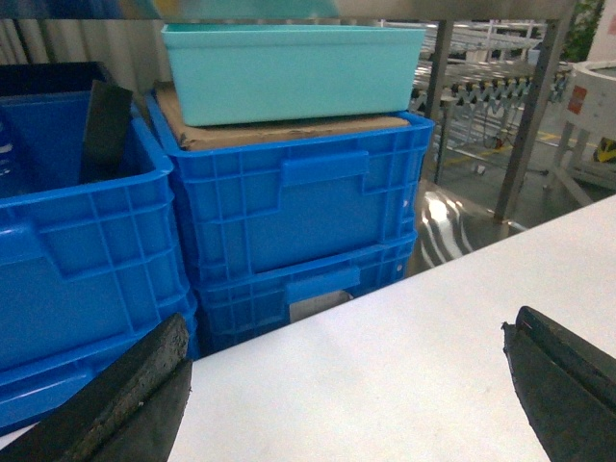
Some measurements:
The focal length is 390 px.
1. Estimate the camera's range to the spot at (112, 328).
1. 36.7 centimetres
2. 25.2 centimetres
1
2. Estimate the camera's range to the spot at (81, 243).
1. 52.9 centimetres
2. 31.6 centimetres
2
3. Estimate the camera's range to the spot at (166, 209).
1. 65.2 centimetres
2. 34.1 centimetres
2
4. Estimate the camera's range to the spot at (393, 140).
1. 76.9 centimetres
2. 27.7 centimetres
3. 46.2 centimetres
3
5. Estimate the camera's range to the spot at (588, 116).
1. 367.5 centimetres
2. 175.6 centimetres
2
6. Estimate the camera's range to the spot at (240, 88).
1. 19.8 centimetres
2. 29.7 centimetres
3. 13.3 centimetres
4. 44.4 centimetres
4
